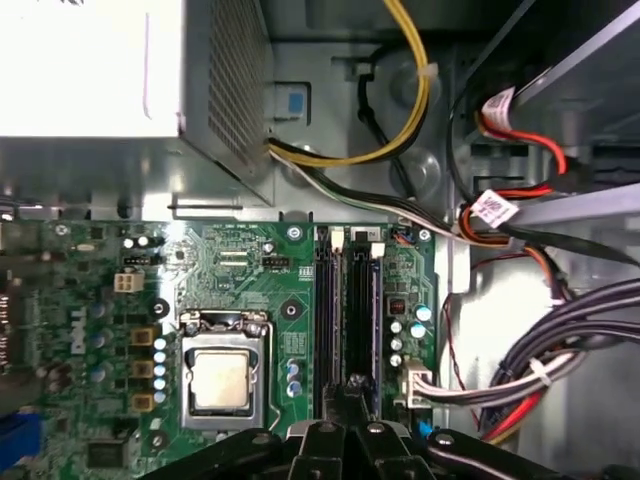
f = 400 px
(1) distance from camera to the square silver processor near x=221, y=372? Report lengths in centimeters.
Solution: The square silver processor near x=221, y=372 sits about 21.7 cm away.
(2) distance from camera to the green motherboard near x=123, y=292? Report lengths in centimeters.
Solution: The green motherboard near x=123, y=292 sits about 22.3 cm away.
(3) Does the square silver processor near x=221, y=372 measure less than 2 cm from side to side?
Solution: No.
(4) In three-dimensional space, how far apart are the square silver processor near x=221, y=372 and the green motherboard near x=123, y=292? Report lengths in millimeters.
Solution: roughly 72 mm
